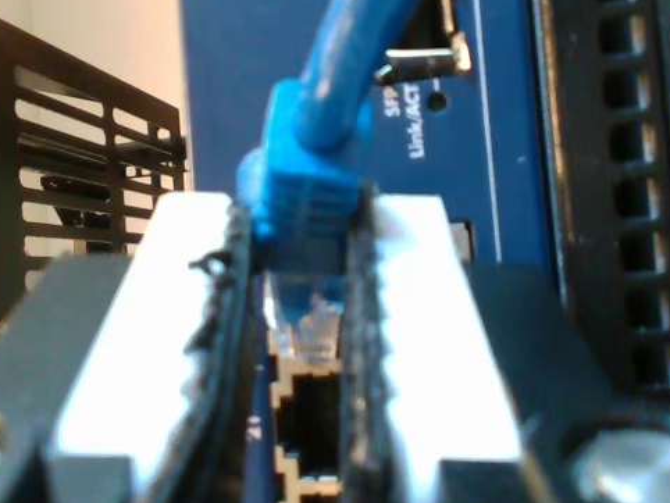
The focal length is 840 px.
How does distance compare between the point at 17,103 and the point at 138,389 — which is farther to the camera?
the point at 17,103

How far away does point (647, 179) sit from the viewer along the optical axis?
87 millimetres

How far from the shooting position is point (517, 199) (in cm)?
10.0

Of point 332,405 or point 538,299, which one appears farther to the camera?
point 332,405

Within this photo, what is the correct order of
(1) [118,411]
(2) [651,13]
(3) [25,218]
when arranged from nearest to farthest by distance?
(1) [118,411] < (2) [651,13] < (3) [25,218]

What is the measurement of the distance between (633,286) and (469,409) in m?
0.03

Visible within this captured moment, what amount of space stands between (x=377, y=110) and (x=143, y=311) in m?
0.04

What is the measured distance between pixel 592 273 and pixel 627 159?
13 millimetres

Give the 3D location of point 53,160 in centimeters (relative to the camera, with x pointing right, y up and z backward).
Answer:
(-12.7, 4.1, -38.2)

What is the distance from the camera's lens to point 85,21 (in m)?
2.28

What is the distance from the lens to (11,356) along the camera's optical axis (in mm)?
72

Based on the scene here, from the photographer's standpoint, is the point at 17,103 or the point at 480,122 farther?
the point at 17,103

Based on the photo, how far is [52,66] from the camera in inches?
15.29

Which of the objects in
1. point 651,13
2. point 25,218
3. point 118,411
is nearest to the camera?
point 118,411

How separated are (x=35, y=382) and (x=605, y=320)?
5.5 cm

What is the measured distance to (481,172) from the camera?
0.10 metres

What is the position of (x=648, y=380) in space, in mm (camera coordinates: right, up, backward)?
(32, -13, -87)

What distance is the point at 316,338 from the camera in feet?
0.34

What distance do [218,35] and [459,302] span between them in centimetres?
5.0

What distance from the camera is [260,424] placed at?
10.5 cm

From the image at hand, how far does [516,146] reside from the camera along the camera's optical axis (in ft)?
0.33

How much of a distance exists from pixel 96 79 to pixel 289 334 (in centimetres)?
36.3

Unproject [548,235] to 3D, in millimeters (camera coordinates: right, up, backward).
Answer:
(25, 2, -99)
